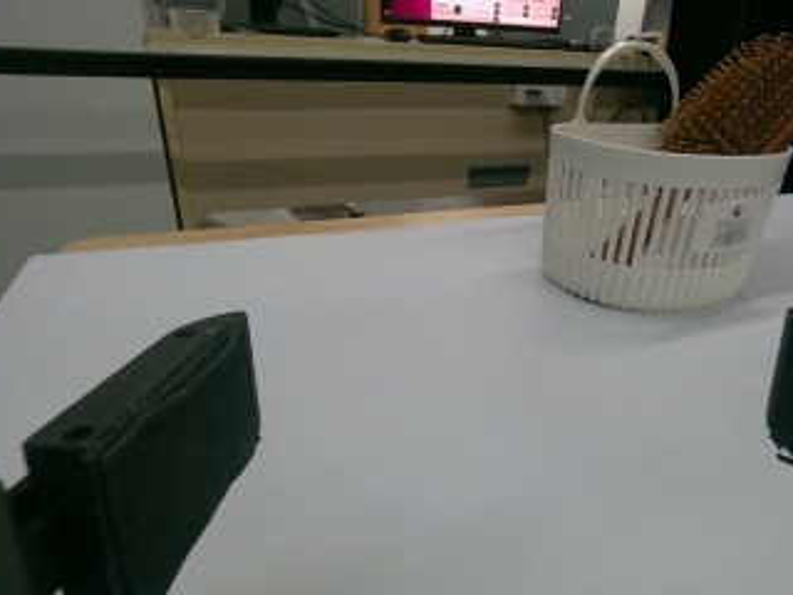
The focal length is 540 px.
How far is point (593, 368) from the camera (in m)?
0.285
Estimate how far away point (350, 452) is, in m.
0.219
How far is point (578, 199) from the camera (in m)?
0.336
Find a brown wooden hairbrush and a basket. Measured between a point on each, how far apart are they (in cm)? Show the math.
Brown wooden hairbrush: at (754, 102), depth: about 35.7 cm
Basket: at (655, 214), depth: about 31.4 cm
Difference across the image: about 11.7 cm
Depth difference = 35.7 - 31.4 = 4.3 cm
Total distance = sqrt(difference across the image^2 + depth difference^2) = sqrt(11.7^2 + 4.3^2) = 12.5 cm
